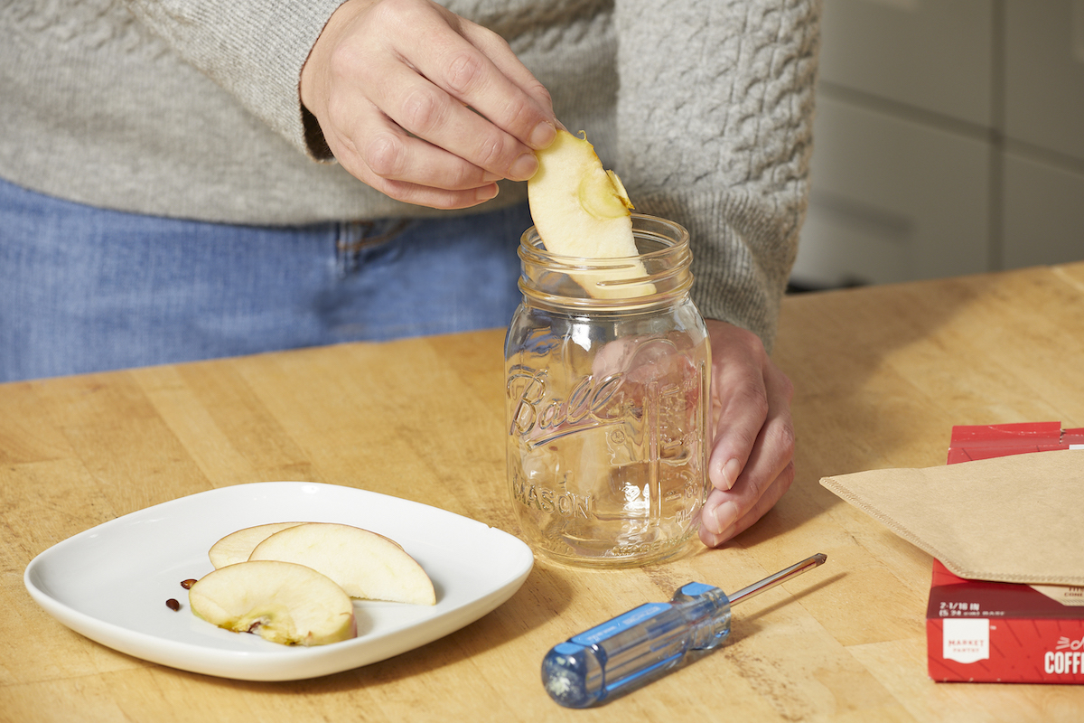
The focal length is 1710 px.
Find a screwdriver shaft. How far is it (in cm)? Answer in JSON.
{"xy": [777, 577], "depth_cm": 65.3}
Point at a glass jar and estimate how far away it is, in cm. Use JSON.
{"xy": [609, 402], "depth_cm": 69.2}
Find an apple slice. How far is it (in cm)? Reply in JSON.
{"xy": [351, 561], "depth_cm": 63.7}
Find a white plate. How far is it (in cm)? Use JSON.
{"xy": [175, 552], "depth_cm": 68.1}
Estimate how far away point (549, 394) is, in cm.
70.1
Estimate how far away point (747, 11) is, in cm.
82.6
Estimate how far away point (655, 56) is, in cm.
85.3
